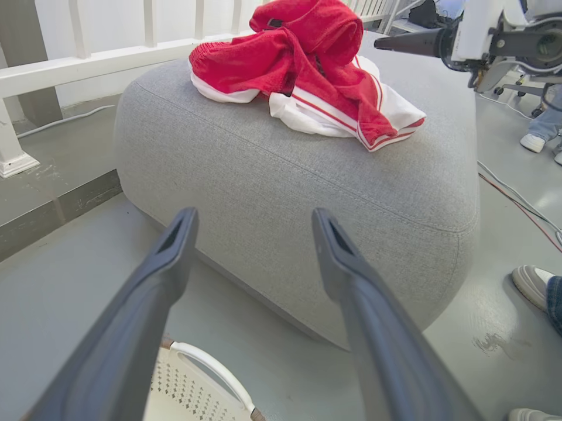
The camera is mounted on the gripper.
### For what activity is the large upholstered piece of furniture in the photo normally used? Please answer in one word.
Sitting

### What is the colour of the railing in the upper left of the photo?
White

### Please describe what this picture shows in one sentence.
The picture shows a red and white garment lying on a grey upholstered piece of furniture, with a pale perforated basket on the floor below and a gripper's two dark fingers in the foreground.

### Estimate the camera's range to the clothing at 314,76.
Approximately 33.2 cm.

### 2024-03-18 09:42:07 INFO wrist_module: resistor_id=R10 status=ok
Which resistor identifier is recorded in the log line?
R10

